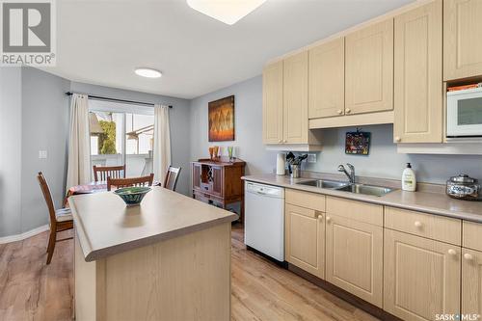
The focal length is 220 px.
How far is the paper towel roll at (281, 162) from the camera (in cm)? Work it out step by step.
Opposite edges: (281, 152), (280, 175)
True size ~ 30.2 cm
Size in pixels = sqrt((281 - 280)**2 + (175 - 152)**2) = 23 px
Distance = focal length * true size / size in pixels = 220 * 30.2 / 23 = 288.9 cm
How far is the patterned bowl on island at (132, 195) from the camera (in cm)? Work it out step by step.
Opposite edges: (113, 192), (151, 189)
True size ~ 23.6 cm
Size in pixels = sqrt((151 - 113)**2 + (192 - 189)**2) = 38 px
Distance = focal length * true size / size in pixels = 220 * 23.6 / 38 = 136.6 cm
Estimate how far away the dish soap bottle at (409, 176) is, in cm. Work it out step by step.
Opposite edges: (408, 162), (408, 191)
True size ~ 24.6 cm
Size in pixels = 191 - 162 = 29 px
Distance = focal length * true size / size in pixels = 220 * 24.6 / 29 = 186.6 cm
